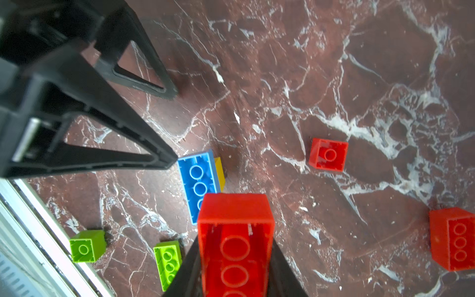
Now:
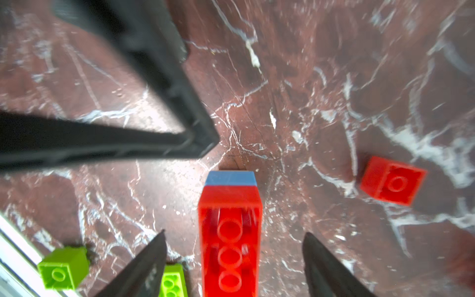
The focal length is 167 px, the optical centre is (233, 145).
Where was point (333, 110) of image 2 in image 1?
[279, 107]
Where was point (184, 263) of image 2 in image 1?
[180, 240]
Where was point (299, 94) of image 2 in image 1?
[253, 98]
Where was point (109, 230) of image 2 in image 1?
[122, 214]
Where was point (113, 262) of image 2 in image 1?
[124, 242]
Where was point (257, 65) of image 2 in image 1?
[222, 81]
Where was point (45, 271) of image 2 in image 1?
[74, 246]
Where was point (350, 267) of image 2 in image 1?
[317, 236]
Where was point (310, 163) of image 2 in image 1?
[269, 148]
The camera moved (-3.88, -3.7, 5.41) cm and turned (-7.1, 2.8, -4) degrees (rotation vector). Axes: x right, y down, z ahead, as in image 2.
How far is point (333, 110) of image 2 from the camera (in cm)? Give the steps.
In image 1: (279, 107)
Lens distortion: small
Without the rotation = (279, 107) rotated by (7.1, -2.8, 4) degrees = (275, 88)
Disparity in x = 275 - 333 = -58 px
Pixels from centre = 275 - 233 = 42 px
Depth = (focal length · move right - pixels from centre · move ahead) / disparity = (167 · (-3.88) - 42 · 5.41) / (-58) = (-647.96 - 227.22) / (-58) = -875.18 / (-58) = 15.1 cm
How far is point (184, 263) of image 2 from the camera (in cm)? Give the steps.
In image 1: (180, 240)
Lens distortion: small, but non-square pixels can throw off triangulation
Depth ≈ 19.3 cm
